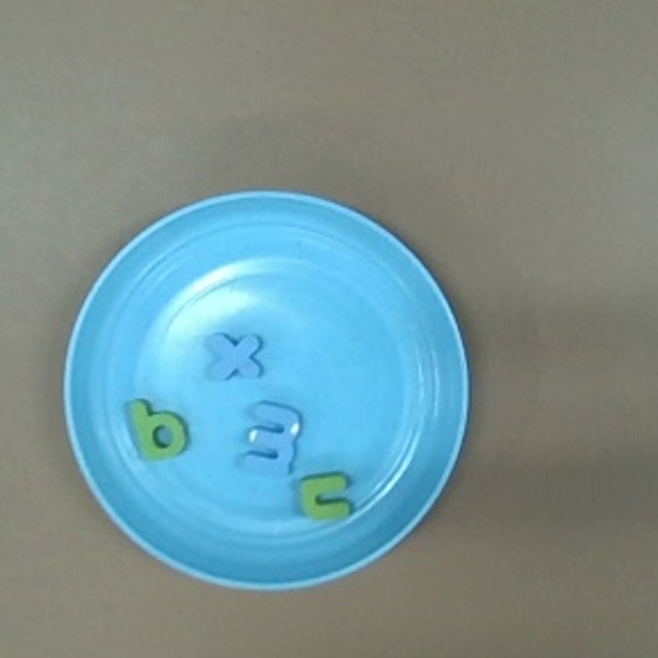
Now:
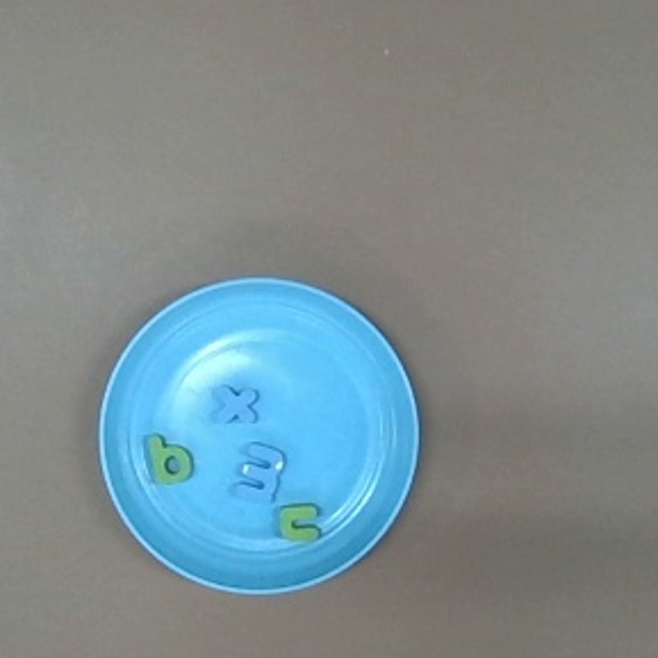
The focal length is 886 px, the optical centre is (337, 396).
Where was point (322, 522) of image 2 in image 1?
[353, 494]
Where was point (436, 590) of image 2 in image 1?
[499, 567]
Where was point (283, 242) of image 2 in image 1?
[279, 143]
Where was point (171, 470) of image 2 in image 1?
[162, 442]
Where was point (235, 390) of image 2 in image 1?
[233, 338]
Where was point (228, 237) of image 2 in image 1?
[209, 143]
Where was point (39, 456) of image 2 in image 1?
[0, 435]
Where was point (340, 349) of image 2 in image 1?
[361, 276]
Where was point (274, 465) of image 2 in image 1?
[288, 428]
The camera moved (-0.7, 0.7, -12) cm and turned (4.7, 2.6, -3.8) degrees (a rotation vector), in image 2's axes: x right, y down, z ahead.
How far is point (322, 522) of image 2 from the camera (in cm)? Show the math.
Same point in image 1: (353, 494)
Lens distortion: small
Without the rotation = (353, 494) rotated by (-4.7, -2.6, 3.8) degrees = (304, 568)
Disparity in y = 568 - 522 = 46 px
Pixels from centre = 568 - 396 = 172 px
Depth = (focal length * move down - pixels from centre * move ahead) / disparity = (886 * 0.7 - 172 * (-12)) / 46 = (620.2 - (-2064)) / 46 = 2684.2 / 46 = 58.4 cm
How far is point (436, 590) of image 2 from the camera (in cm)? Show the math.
Same point in image 1: (499, 567)
Lens distortion: small
Without the rotation = (499, 567) rotated by (-4.7, -2.6, 3.8) degrees = (446, 652)
Disparity in y = 652 - 590 = 62 px
Pixels from centre = 652 - 396 = 256 px
Depth = (focal length * move down - pixels from centre * move ahead) / disparity = (886 * 0.7 - 256 * (-12)) / 62 = (620.2 - (-3072)) / 62 = 3692.2 / 62 = 59.6 cm
